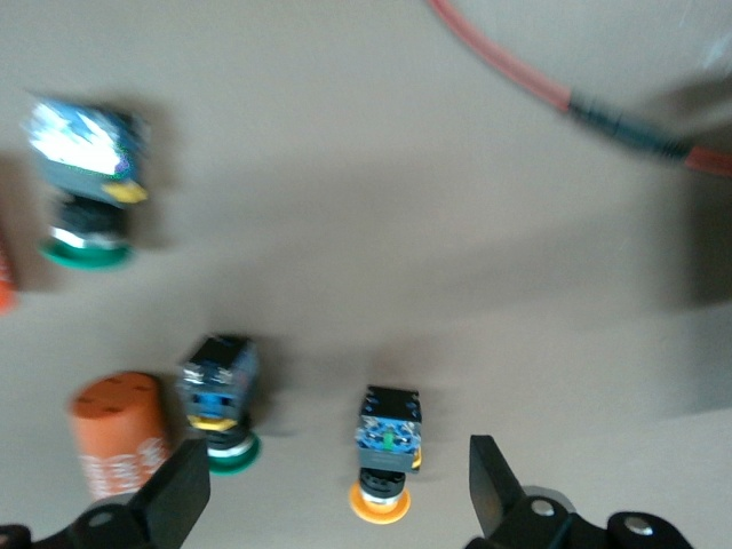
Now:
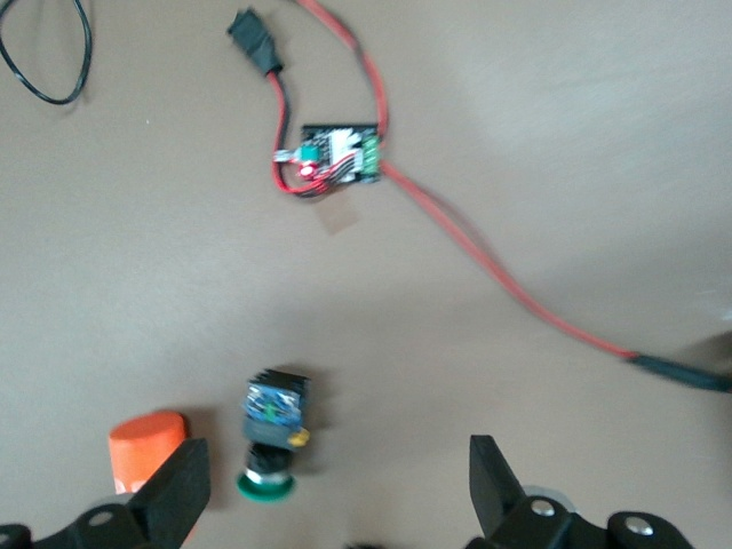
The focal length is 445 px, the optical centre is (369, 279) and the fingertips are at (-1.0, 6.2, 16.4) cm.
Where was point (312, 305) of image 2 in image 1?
out of view
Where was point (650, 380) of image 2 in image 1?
[588, 142]
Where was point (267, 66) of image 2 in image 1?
out of view
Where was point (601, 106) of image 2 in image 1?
out of view
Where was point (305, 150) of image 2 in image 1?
out of view
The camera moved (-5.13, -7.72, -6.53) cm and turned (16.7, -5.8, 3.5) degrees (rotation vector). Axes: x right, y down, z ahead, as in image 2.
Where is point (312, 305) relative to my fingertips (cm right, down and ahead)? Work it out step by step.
Same point in image 1: out of view, so can't triangulate
Depth ≈ 29.4 cm
Right of the camera = (x − centre x) × depth ÷ focal length = (312 − 369) × 29.4 ÷ 445 = -3.8 cm
Down from the camera = (y − centre y) × depth ÷ focal length = (305 − 279) × 29.4 ÷ 445 = 1.7 cm
Offset = (right, down, depth) − fingertips = (-3.8, 1.7, 29.4) − (-1.0, 6.2, 16.4) = (-2.8, -4.5, 13.0) cm
If I closed now, would that point be between the fingertips? no
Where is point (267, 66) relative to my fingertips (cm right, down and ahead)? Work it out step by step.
Same point in image 1: out of view, so can't triangulate
Depth ≈ 26.6 cm
Right of the camera = (x − centre x) × depth ÷ focal length = (267 − 369) × 26.6 ÷ 445 = -6.1 cm
Down from the camera = (y − centre y) × depth ÷ focal length = (66 − 279) × 26.6 ÷ 445 = -12.7 cm
Offset = (right, down, depth) − fingertips = (-6.1, -12.7, 26.6) − (-1.0, 6.2, 16.4) = (-5.1, -18.9, 10.2) cm
If I closed now, would that point be between the fingertips? no
